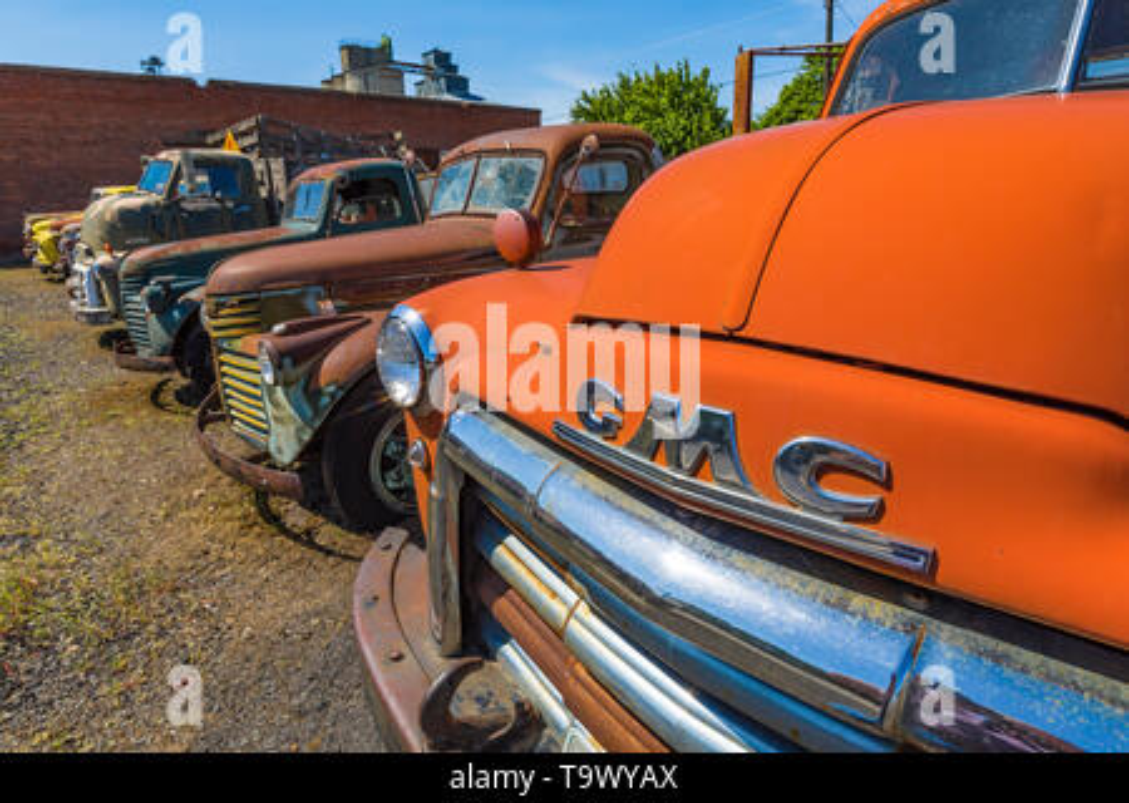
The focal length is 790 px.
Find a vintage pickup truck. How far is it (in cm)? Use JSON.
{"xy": [349, 297], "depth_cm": 337.1}
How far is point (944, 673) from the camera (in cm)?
108.8
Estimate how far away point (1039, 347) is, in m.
1.115
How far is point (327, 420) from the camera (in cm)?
264.6
